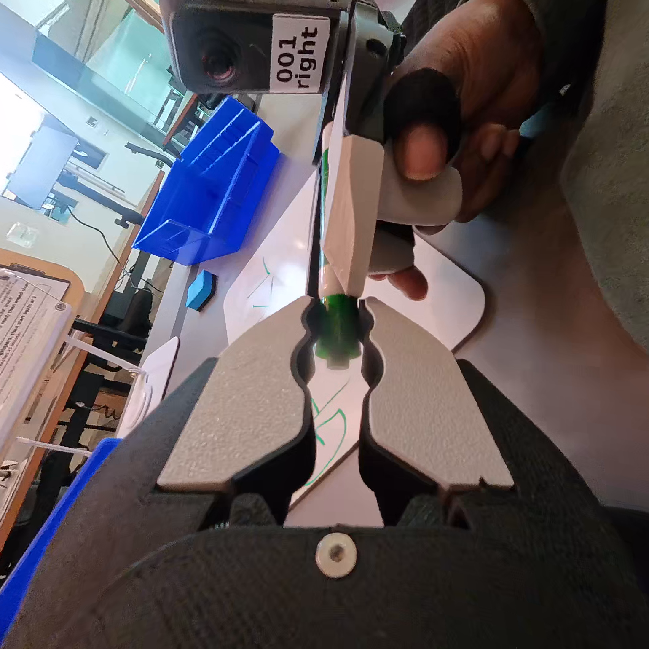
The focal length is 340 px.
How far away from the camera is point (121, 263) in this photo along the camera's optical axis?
6.248 ft

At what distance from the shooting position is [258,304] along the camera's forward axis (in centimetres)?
39.6

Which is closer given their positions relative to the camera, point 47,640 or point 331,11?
point 47,640

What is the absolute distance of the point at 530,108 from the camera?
0.582 feet

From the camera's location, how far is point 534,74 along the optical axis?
0.165 metres

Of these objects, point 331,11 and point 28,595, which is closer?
point 28,595

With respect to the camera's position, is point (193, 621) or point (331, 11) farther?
point (331, 11)

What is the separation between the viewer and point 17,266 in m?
0.502

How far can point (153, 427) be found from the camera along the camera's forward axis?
0.248 ft

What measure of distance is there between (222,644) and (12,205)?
5801mm

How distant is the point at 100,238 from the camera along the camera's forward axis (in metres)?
4.739

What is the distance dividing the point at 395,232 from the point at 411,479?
145mm

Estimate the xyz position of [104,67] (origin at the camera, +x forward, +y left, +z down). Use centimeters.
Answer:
(499.0, 312.8, -368.3)

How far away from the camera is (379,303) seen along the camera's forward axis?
0.118 metres

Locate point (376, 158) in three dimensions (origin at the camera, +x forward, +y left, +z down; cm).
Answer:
(12.0, -1.9, -5.9)

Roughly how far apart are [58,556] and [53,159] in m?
0.969

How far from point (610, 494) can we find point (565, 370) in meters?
0.048

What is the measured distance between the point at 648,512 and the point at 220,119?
66.7cm

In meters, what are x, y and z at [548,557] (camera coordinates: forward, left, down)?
(0.052, -0.035, 0.037)

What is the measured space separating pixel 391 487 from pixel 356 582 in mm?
26

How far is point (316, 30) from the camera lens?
176mm
